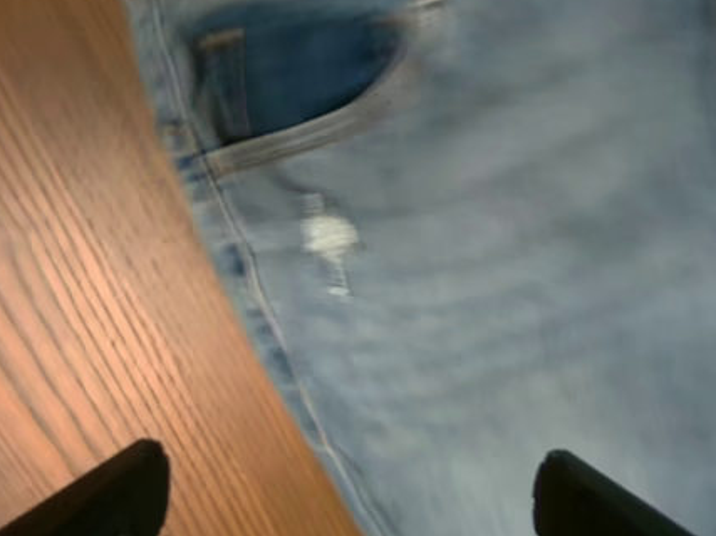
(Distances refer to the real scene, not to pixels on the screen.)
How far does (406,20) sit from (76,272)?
6.65 inches

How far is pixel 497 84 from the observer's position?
0.212m

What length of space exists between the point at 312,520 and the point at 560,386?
0.475ft

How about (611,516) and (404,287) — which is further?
(404,287)

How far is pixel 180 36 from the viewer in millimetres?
201

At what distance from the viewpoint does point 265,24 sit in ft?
0.657

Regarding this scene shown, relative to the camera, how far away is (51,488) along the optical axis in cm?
26.9

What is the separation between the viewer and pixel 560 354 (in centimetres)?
25.4

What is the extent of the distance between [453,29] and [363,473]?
208 mm

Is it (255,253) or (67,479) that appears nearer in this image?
(255,253)

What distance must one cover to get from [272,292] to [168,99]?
0.289 feet

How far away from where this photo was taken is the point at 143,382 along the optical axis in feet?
0.823

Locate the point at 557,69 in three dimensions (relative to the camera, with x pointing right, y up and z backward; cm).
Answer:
(7.7, 7.6, -21.1)

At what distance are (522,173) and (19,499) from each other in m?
0.289

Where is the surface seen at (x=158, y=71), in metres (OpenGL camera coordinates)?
(-0.075, 0.074, -0.205)

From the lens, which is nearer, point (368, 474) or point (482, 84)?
point (482, 84)

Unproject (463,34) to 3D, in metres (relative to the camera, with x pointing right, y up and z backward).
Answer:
(0.040, 0.088, -0.205)

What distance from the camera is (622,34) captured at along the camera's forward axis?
0.207 m

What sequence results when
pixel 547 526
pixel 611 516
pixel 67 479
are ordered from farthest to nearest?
pixel 67 479 > pixel 547 526 > pixel 611 516

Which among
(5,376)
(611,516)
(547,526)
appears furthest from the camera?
(5,376)

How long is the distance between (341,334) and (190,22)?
139mm

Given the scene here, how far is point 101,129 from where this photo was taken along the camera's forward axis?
0.695 feet

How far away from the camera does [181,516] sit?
0.279 metres
